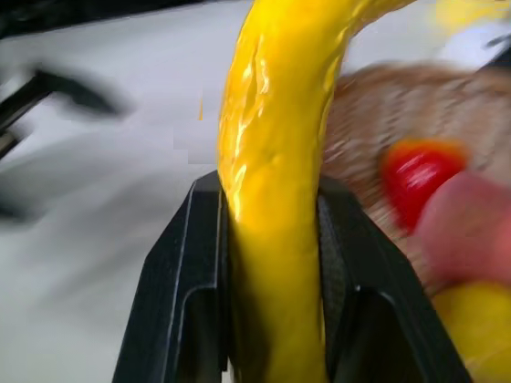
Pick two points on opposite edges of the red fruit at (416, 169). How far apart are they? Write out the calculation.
True size ~ 5.4 cm
Edges: (389, 203), (440, 141)
Size in pixels = sqrt((440 - 389)**2 + (203 - 141)**2) = 80 px
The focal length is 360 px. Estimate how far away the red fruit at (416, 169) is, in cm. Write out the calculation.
Depth = focal length * true size / size in pixels = 360 * 5.4 / 80 = 24.3 cm
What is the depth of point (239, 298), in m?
0.069
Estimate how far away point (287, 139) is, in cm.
7.2
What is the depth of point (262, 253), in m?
0.069
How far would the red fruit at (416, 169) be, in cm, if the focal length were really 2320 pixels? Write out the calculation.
Depth = focal length * true size / size in pixels = 2320 * 5.4 / 80 = 156.6 cm
